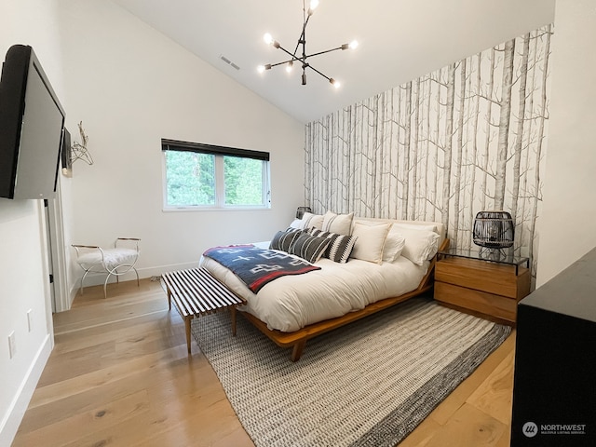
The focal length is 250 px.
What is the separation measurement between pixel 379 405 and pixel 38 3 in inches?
152

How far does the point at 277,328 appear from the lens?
1.76m

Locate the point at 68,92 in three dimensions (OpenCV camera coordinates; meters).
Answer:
(-2.80, -1.60, 3.10)

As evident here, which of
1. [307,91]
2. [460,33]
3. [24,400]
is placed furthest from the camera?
[307,91]

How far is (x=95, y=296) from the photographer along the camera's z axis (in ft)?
9.95

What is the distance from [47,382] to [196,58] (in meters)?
4.18

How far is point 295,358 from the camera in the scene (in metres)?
1.80

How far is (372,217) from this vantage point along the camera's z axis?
388 centimetres

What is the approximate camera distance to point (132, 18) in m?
3.41

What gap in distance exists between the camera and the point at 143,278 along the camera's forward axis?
368 centimetres

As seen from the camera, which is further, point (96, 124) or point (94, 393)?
point (96, 124)

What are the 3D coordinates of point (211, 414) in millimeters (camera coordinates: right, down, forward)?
(-469, 1042, 1386)

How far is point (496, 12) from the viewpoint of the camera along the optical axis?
223 centimetres

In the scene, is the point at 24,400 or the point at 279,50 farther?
the point at 279,50

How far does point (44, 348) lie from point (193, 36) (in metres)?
3.86

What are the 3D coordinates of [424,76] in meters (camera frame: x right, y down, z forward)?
(1.56, -1.82, 3.15)

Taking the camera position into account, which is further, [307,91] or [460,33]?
[307,91]

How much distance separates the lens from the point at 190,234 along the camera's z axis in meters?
4.04

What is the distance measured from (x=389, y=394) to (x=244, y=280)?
1268mm

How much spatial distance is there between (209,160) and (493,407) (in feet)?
14.2

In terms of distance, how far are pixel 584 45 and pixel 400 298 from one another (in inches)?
87.7

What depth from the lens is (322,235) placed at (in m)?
2.99

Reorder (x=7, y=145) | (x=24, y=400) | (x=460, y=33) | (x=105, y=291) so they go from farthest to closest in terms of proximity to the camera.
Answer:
1. (x=105, y=291)
2. (x=460, y=33)
3. (x=24, y=400)
4. (x=7, y=145)
